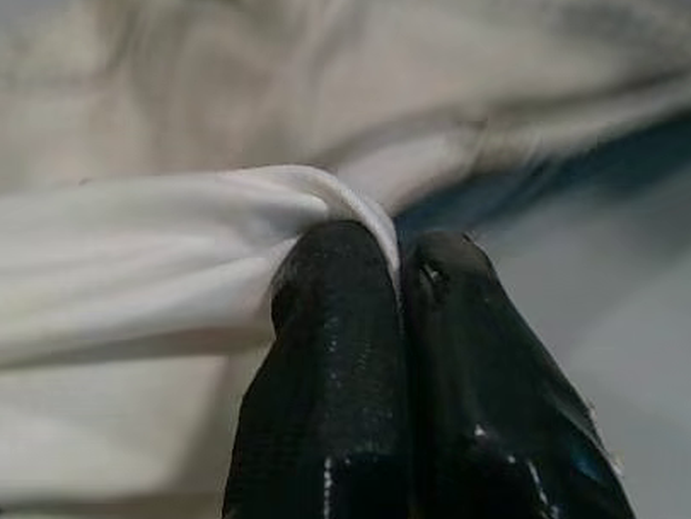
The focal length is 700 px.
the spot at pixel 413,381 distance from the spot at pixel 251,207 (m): 0.041
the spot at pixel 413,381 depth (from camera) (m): 0.071
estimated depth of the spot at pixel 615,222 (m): 0.218
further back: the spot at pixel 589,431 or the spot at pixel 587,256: spot at pixel 587,256
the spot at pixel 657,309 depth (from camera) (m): 0.204
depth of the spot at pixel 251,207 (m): 0.100
